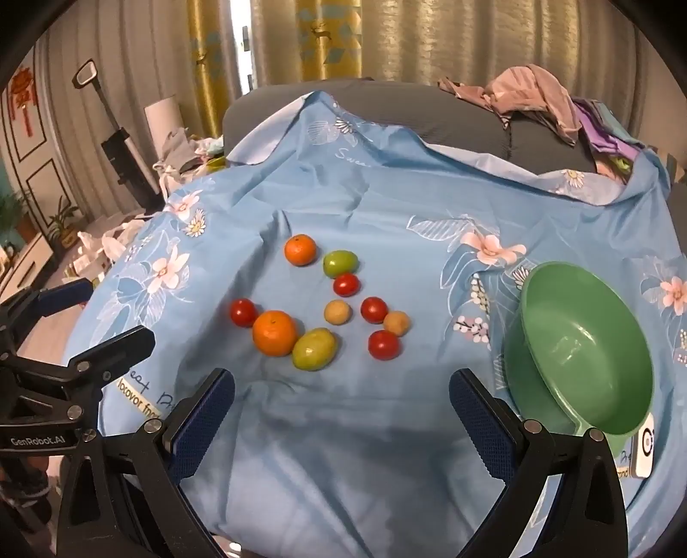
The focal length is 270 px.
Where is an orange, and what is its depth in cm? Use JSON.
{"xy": [275, 334], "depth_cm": 23.5}
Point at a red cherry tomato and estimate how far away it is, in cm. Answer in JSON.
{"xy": [373, 308], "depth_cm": 26.7}
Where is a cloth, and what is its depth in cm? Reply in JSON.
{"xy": [356, 458], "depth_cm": 18.1}
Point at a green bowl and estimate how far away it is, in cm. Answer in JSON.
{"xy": [569, 318], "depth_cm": 23.9}
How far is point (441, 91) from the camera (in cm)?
48.3
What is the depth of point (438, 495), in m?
0.154
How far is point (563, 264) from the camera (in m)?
0.220
